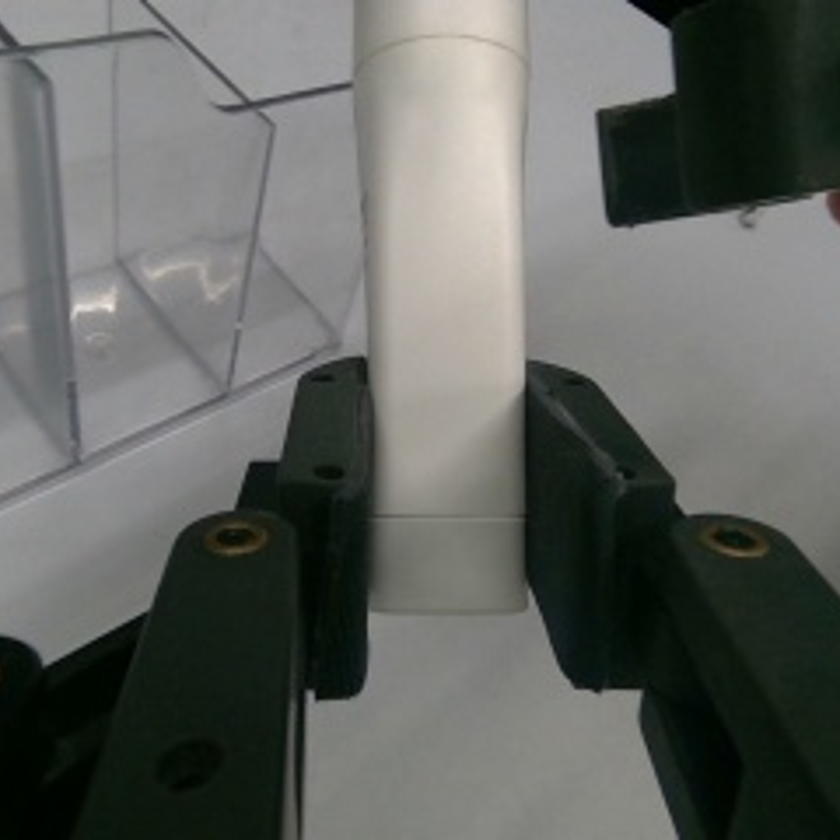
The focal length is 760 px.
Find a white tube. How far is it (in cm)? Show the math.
Location: (442, 47)
Edge pixels: (369, 306), (519, 306)
Size in pixels = 519 - 369 = 150 px
Physical size ≈ 1.8 cm
Distance = focal length × physical size / size in pixels = 760 × 1.8 / 150 = 9.1 cm
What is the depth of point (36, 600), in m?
0.157
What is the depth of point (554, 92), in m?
0.361
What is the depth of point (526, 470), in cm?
9.2
